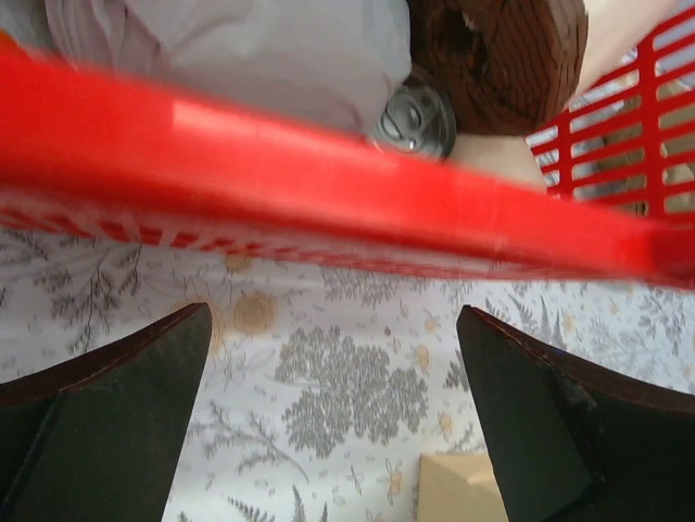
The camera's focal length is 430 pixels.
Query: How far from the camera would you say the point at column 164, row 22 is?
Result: 123mm.
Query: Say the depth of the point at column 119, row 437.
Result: 89mm.
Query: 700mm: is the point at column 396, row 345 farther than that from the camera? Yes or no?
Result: No.
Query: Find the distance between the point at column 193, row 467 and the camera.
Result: 260mm.
